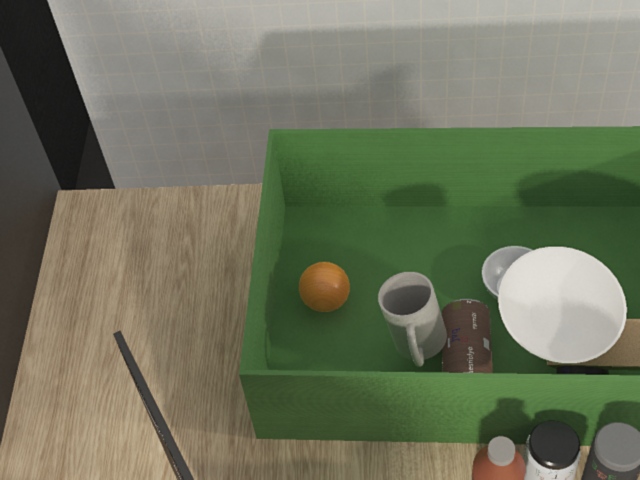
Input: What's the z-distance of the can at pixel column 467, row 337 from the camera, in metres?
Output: Roughly 1.36 m from the viewpoint.
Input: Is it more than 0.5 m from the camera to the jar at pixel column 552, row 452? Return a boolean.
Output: True
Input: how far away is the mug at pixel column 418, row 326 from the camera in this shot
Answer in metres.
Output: The mug at pixel column 418, row 326 sits about 1.31 m away.
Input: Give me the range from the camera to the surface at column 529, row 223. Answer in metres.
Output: Close to 1.55 m.
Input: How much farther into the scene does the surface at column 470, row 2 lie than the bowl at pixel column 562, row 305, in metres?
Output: Around 0.35 m deeper.
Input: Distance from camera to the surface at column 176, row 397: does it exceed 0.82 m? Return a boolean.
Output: True
